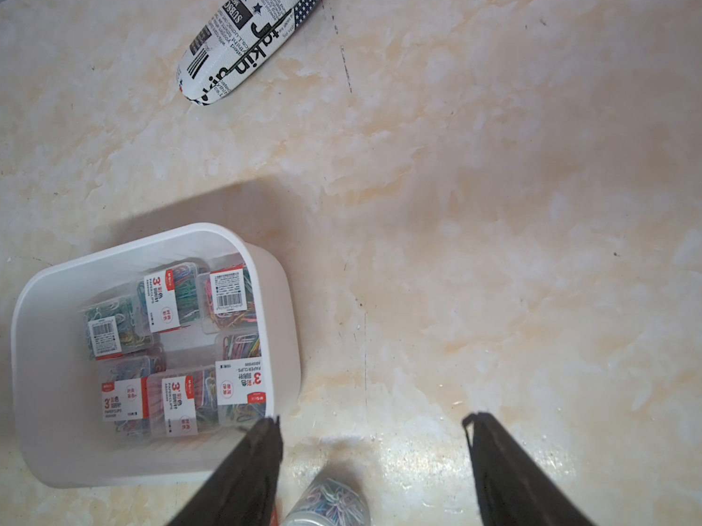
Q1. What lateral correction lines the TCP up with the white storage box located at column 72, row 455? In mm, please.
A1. left 265 millimeters

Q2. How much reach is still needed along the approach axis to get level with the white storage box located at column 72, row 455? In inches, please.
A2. 4.5 inches

